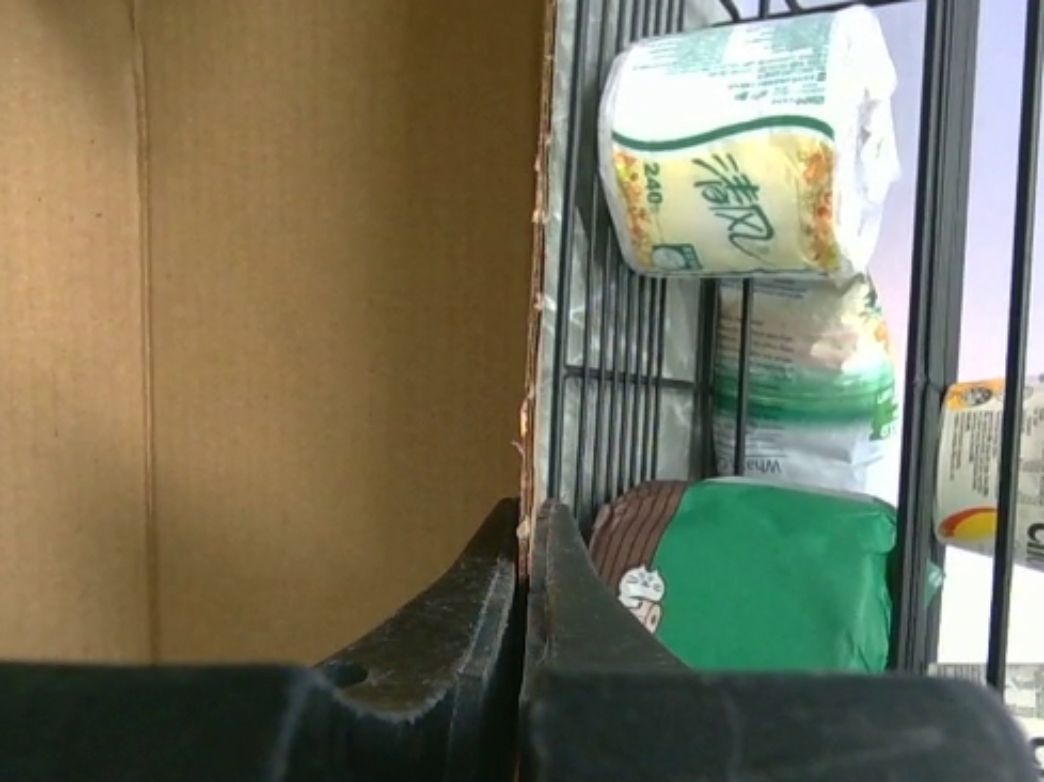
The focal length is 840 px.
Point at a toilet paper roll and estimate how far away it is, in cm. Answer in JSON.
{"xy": [750, 163], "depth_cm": 30.5}
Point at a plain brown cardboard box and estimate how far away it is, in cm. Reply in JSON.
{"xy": [199, 180], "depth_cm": 15.8}
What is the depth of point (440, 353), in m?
0.155
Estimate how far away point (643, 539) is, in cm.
33.0
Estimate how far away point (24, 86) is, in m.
0.138
